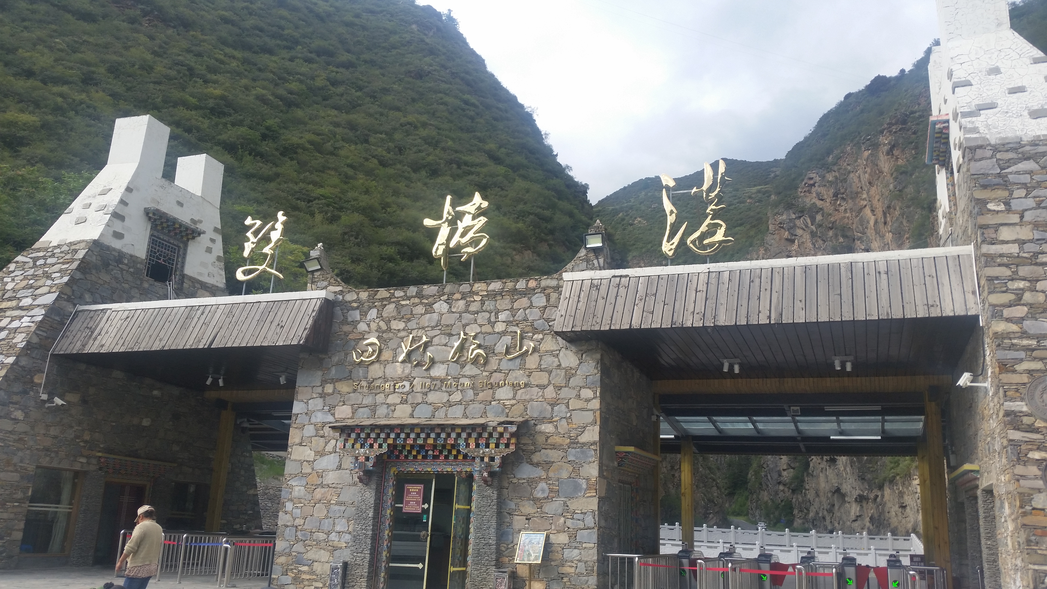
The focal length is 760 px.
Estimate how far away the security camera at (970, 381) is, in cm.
871.9
